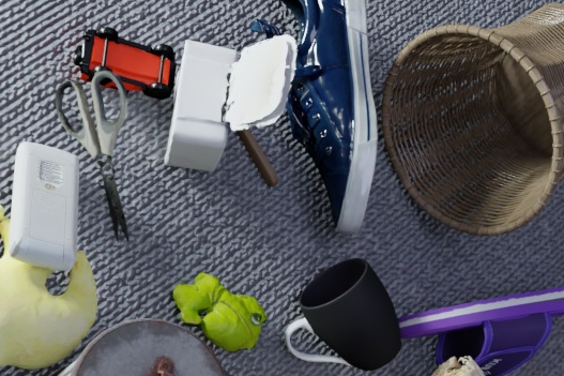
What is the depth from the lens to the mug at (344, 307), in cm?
102.6
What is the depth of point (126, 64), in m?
0.953
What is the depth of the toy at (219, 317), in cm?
98.7
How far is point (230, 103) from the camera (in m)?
0.895
